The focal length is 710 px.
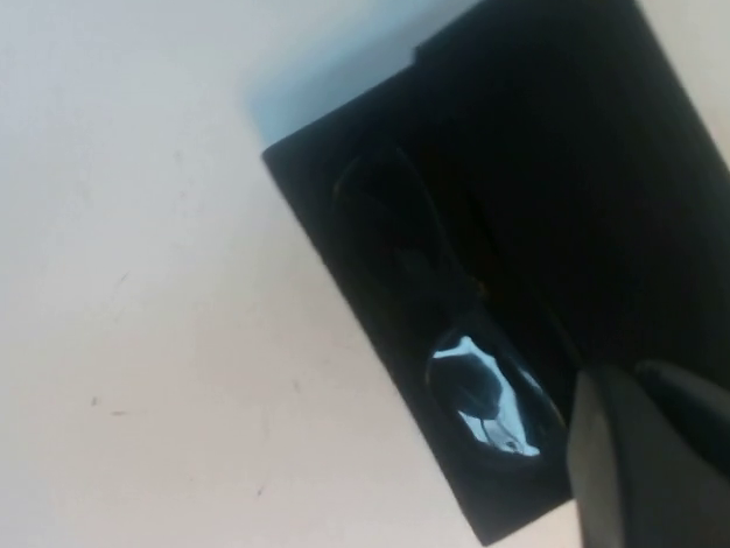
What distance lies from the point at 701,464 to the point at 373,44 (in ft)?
0.790

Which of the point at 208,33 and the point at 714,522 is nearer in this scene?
the point at 714,522

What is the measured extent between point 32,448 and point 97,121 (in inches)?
5.62

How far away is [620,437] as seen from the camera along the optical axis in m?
0.091

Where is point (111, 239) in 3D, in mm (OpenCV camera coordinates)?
(-108, -15, 302)

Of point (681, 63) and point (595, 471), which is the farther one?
point (681, 63)

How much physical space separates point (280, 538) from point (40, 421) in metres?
0.115

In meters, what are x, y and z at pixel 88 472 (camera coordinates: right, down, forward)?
(-0.117, 0.084, 0.300)

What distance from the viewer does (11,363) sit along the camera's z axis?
1.004ft

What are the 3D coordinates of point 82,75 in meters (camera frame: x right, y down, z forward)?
(-0.121, -0.085, 0.307)

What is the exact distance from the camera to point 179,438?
29.3cm

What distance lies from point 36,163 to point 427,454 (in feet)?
0.678

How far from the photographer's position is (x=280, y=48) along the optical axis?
0.982ft

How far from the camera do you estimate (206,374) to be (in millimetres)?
292

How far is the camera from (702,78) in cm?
27.9

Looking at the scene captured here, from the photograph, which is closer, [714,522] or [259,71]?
[714,522]

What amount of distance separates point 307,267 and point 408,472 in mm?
93

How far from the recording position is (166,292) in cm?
29.5

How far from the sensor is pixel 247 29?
0.301m

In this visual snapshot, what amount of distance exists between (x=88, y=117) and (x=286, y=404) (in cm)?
14.9

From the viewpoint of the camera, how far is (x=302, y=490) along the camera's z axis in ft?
0.945
